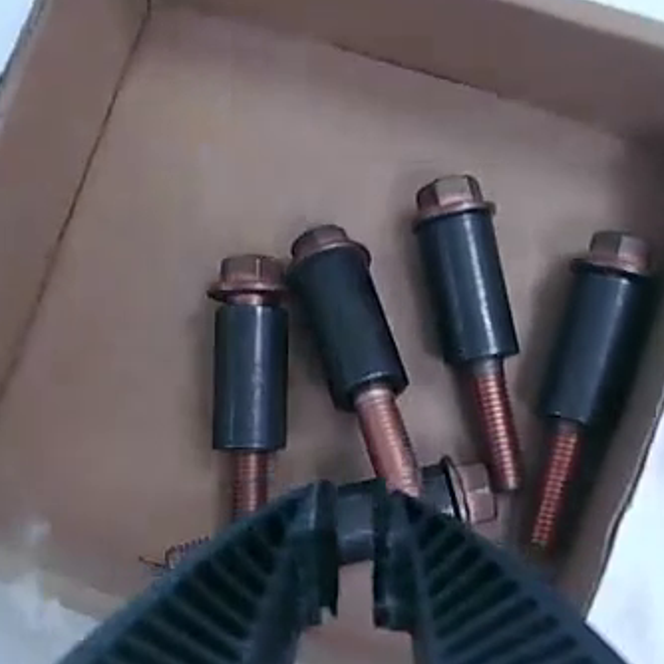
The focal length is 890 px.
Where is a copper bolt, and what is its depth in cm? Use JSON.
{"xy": [565, 434], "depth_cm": 19.9}
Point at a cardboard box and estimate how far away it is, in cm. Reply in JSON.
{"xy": [225, 82], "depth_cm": 23.5}
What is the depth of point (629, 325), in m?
0.197
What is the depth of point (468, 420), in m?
0.216
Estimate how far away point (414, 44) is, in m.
0.216
